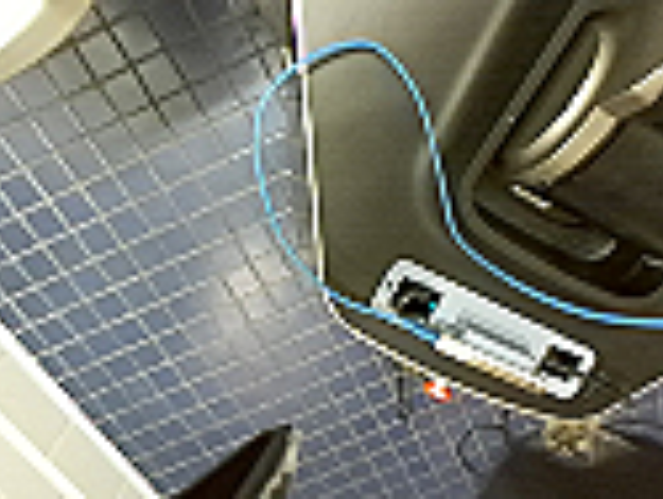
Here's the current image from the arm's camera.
distance camera the dark blue tiled floor seen at x=119, y=252
A: 17 in
B: 30 in
C: 6 in
D: 10 in
B: 30 in
What is the distance between the camera and point x=129, y=193?
A: 60 in
B: 88 in
C: 28 in
D: 41 in
C: 28 in
I want to know how far point x=517, y=76 is from the camera.
A: 60 in
B: 13 in
C: 127 in
D: 28 in
B: 13 in
Estimate the camera's range to point x=177, y=422.
A: 35 in
B: 16 in
A: 35 in
Quick one: depth of point x=405, y=225?
A: 15 in
B: 25 in
C: 41 in
A: 15 in
Does point x=177, y=443 sit beyond the 90 in mark from the camera?
A: Yes
B: No
B: No
